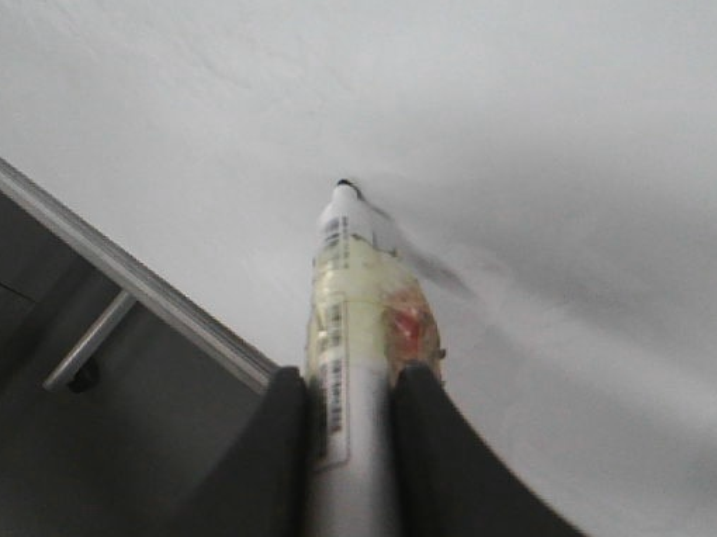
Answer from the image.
Give me the depth of the spot at [80, 307]. Give it in metres. A rough figure will do. Number only. -> 1.33
Give me the depth of the spot at [710, 7]. Give it in metres. A rough figure will do. Number only. -> 0.11
Give me the depth of the spot at [284, 435]. Give it in metres. A rough figure will do. Number only. -> 0.09
